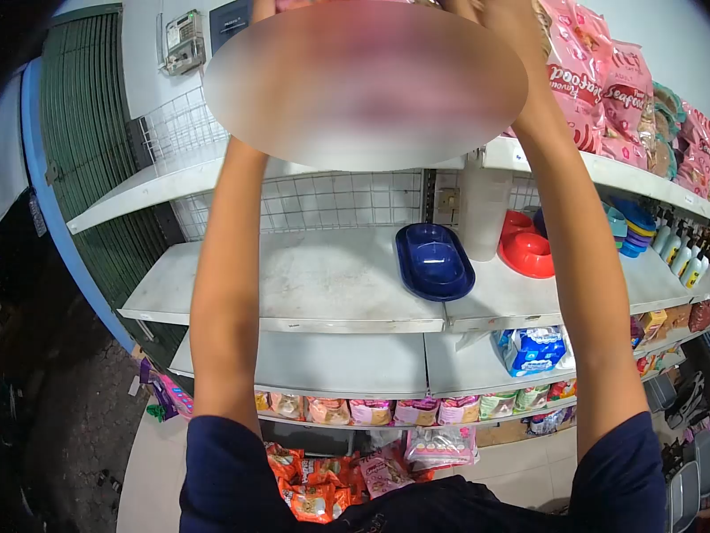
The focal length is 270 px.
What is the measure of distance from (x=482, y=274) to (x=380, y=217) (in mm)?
373

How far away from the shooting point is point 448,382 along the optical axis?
650 mm

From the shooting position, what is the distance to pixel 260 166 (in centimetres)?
19.5

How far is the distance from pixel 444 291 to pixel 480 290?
0.247 ft

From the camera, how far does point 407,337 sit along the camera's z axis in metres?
0.767

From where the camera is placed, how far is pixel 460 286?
0.500m

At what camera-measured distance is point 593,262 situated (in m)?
0.149

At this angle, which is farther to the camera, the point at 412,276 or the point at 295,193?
the point at 295,193

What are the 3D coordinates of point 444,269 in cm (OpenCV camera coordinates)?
(17.9, 0.6, 52.4)

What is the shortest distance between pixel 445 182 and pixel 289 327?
57.5cm

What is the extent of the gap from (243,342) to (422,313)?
33.2 centimetres

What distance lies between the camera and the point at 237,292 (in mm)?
204

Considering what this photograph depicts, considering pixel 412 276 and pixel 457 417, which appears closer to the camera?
pixel 412 276

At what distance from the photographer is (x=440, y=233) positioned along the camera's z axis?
614 millimetres

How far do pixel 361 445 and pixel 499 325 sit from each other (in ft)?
3.663

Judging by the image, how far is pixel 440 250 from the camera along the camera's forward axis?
550 mm

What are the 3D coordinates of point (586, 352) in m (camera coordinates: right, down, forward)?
(0.221, 0.081, 0.182)

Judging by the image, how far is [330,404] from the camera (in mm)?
803

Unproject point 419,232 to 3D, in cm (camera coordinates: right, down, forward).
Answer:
(14.8, -8.1, 62.3)

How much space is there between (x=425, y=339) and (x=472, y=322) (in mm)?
356
